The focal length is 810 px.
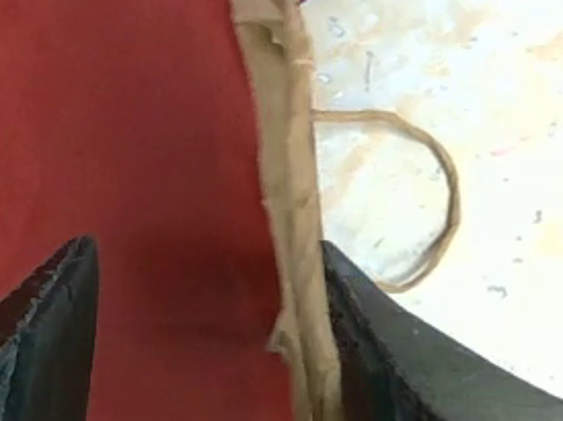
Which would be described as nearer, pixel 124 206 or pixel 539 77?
pixel 124 206

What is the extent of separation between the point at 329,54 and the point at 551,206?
0.424ft

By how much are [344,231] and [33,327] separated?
28.1cm

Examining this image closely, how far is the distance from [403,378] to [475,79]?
0.33m

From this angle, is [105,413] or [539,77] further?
[539,77]

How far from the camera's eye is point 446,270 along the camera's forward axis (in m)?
0.39

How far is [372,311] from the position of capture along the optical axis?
110 millimetres

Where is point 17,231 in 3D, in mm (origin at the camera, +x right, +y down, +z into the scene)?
(-55, 4, 163)

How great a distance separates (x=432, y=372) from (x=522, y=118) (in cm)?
32.9

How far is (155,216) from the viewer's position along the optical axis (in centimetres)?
16.0

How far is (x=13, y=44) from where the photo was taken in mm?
159

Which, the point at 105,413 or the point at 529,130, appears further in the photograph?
the point at 529,130

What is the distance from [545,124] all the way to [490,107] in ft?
0.10

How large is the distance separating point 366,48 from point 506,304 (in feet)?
0.45

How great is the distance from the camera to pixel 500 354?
15.30 inches

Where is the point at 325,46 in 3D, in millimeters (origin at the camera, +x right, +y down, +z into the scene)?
(20, -78, 379)

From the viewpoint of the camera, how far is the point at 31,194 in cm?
16.2

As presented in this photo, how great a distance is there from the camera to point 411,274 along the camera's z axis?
0.38m

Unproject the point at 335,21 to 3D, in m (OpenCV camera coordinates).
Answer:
(0.025, -0.090, 0.381)

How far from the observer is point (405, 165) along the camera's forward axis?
38.4cm

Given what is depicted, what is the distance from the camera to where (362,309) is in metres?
0.11
